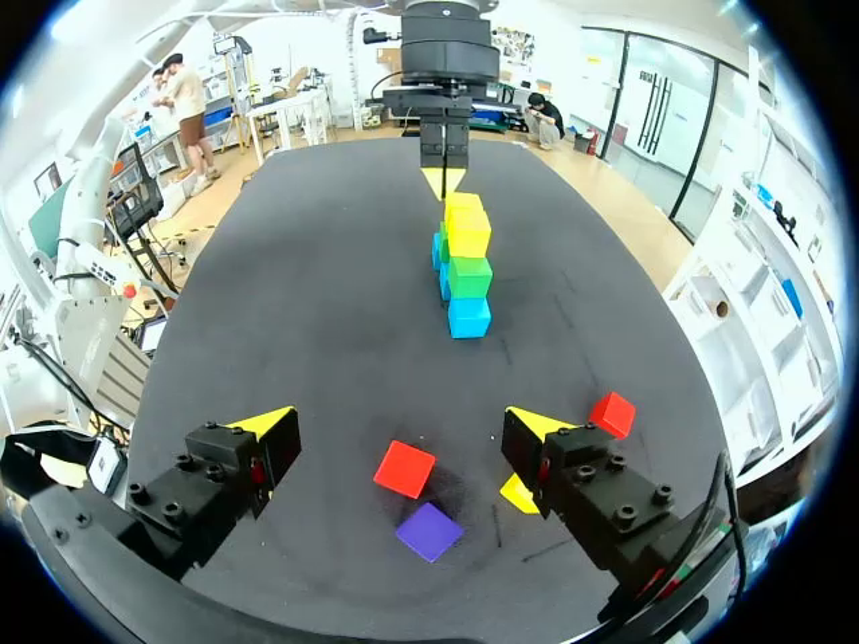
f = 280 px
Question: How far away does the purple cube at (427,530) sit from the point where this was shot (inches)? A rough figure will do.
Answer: approx. 5 in

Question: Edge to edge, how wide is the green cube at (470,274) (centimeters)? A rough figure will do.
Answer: approx. 3 cm

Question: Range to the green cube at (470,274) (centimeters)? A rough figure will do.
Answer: approx. 22 cm

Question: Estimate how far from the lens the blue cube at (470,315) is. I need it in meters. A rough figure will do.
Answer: approx. 0.24 m

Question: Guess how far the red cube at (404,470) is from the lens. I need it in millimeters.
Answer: approx. 156 mm

